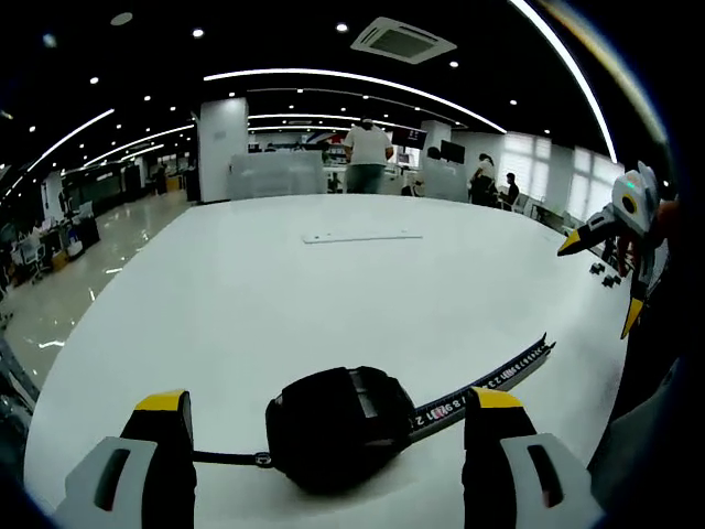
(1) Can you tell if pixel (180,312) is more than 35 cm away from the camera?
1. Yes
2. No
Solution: 2. No
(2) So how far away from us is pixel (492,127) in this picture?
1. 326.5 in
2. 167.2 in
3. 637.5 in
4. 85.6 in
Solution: 2. 167.2 in
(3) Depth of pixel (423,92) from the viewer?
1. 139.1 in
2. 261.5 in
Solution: 1. 139.1 in
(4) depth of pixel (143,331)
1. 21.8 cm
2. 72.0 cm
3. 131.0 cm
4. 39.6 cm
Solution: 1. 21.8 cm
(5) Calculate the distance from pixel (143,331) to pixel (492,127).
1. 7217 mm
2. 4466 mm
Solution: 1. 7217 mm
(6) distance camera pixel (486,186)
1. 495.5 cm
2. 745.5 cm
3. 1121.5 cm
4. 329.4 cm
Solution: 4. 329.4 cm
